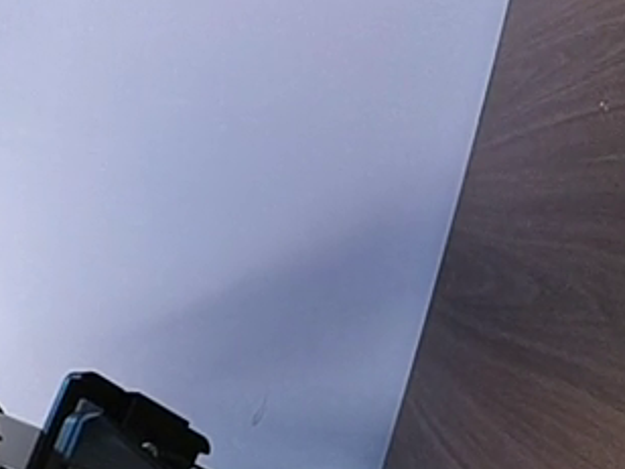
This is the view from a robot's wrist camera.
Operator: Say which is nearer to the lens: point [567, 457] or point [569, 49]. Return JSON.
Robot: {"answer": "point [567, 457]"}
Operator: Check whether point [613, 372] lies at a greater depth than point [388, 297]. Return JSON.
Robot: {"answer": false}
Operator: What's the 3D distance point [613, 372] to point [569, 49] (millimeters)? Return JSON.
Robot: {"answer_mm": 291}
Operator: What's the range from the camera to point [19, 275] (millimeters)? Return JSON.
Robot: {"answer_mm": 733}
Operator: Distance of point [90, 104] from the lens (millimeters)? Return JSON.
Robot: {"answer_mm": 735}
